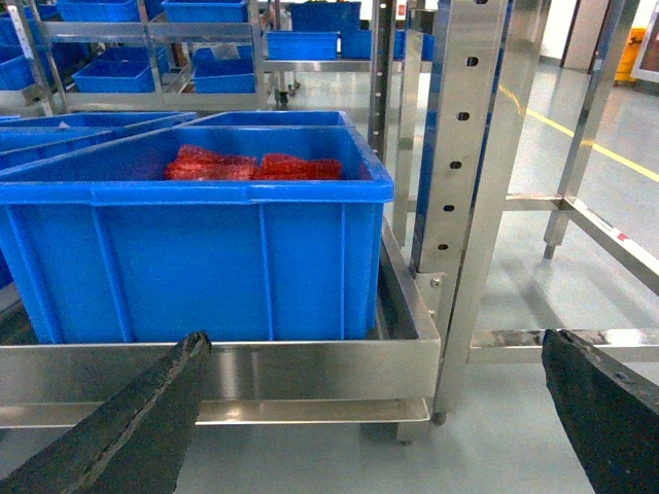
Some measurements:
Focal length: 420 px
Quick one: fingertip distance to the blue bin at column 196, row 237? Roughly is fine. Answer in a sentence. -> From the end effector fingertips to the blue bin at column 196, row 237 it is 275 mm.
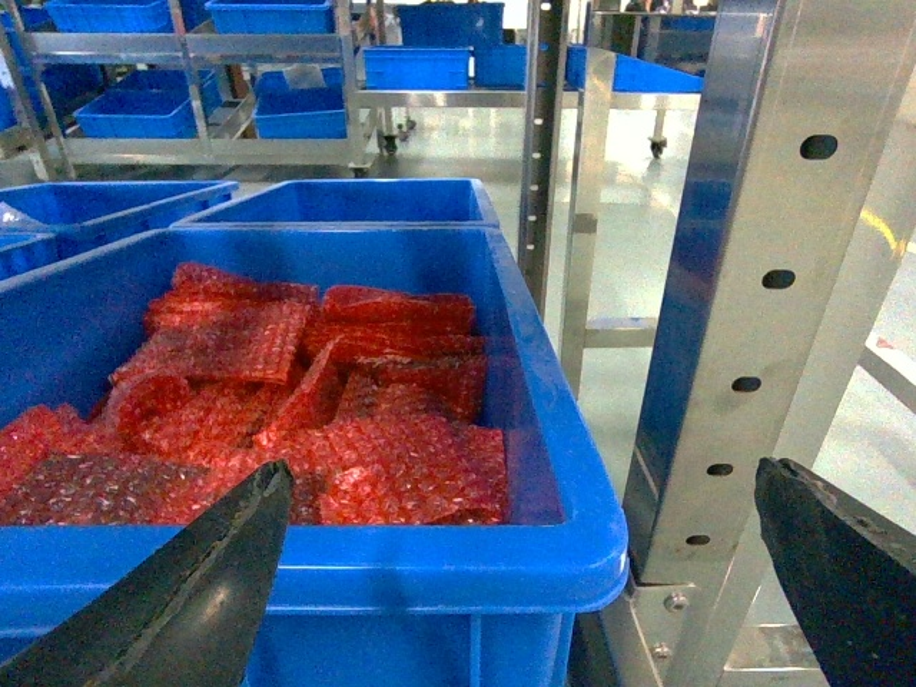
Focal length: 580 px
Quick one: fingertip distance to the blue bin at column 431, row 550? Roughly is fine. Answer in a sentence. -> From the end effector fingertips to the blue bin at column 431, row 550 it is 58 mm.
